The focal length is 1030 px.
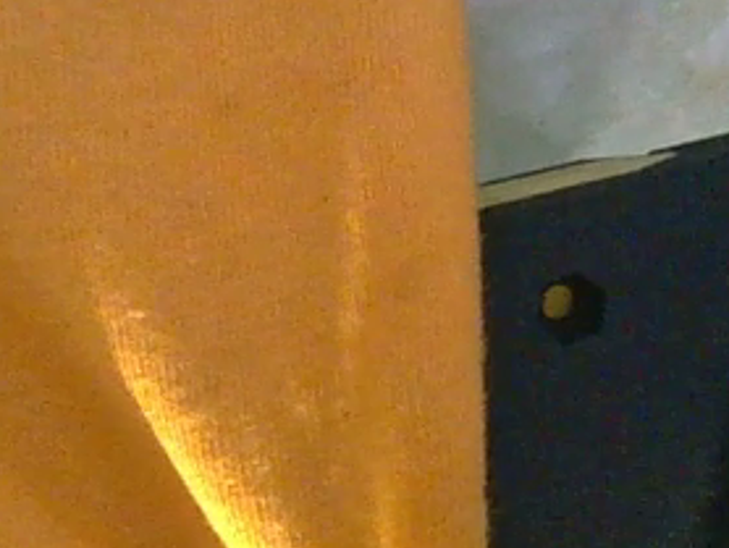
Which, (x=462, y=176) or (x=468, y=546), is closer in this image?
(x=468, y=546)

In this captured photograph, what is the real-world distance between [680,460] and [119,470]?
2.98 inches

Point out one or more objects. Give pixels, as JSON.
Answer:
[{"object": "orange cloth", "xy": [376, 512]}]

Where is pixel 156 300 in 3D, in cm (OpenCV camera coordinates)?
(-2.6, 0.3, 13.0)

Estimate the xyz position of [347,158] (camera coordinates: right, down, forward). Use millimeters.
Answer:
(-2, -14, 129)

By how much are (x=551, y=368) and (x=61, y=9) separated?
0.08 m

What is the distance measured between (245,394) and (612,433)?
5.3 cm

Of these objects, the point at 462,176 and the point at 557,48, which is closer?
the point at 462,176

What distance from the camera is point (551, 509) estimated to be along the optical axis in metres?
0.09

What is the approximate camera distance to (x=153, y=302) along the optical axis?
0.13m

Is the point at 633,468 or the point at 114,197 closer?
the point at 633,468

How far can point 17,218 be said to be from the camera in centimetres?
13.0

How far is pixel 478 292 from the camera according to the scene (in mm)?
84

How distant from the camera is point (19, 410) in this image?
13.1 centimetres

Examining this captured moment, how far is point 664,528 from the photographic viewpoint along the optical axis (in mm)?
86

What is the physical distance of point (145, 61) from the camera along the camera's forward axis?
0.13 metres

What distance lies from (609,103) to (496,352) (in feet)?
0.36

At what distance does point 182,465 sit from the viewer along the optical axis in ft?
0.42
